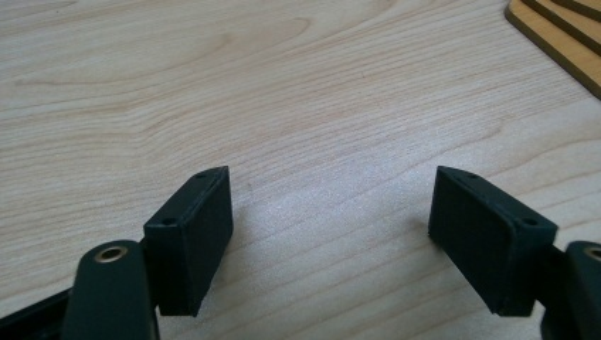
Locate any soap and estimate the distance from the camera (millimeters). soap not found
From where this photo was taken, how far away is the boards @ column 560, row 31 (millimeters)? approximately 149mm
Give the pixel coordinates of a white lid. white lid not visible
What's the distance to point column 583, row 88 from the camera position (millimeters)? approximately 136mm
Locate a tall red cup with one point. no tall red cup in this image
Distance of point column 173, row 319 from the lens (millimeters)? approximately 92mm
